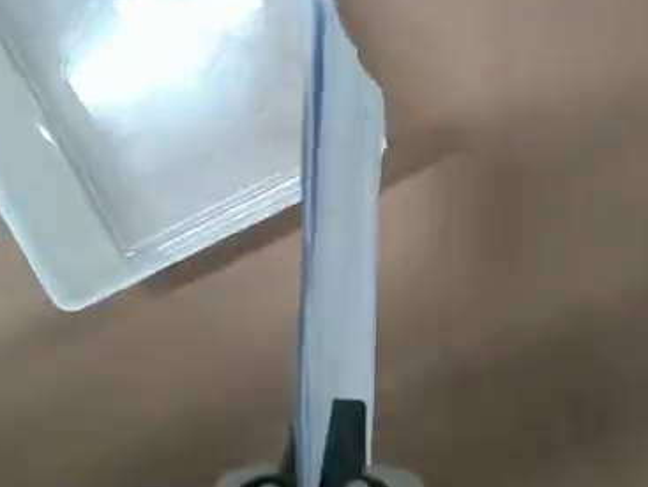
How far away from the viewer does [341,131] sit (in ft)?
0.514

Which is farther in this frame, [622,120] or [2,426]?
[2,426]

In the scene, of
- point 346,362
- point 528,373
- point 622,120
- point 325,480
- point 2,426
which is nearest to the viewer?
point 325,480

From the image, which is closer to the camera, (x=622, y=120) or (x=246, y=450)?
(x=622, y=120)

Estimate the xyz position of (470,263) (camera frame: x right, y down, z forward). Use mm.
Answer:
(115, 16, 533)

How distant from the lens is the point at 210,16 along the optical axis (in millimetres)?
508

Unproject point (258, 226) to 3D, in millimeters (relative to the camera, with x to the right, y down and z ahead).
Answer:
(-50, -14, 541)

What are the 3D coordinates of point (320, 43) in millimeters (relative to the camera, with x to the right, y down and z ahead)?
(-1, -41, 140)

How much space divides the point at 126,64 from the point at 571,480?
1.600 feet

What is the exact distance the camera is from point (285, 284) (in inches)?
21.60

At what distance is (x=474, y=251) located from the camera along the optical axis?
53.0 centimetres

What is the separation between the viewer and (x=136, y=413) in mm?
581

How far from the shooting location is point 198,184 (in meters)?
0.536

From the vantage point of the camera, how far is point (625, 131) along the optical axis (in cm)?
50.2

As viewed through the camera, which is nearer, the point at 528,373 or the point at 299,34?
the point at 299,34

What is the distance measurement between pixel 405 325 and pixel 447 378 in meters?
0.056

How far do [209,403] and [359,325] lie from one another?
0.421 metres

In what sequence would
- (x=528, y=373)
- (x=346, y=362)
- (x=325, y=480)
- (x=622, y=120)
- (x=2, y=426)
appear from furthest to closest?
(x=2, y=426)
(x=528, y=373)
(x=622, y=120)
(x=346, y=362)
(x=325, y=480)

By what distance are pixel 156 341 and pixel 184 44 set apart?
0.773 ft

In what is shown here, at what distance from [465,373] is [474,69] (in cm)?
24.0

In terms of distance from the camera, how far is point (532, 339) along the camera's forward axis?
541 millimetres

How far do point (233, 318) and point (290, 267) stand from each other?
0.205 ft

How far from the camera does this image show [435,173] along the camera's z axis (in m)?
0.521
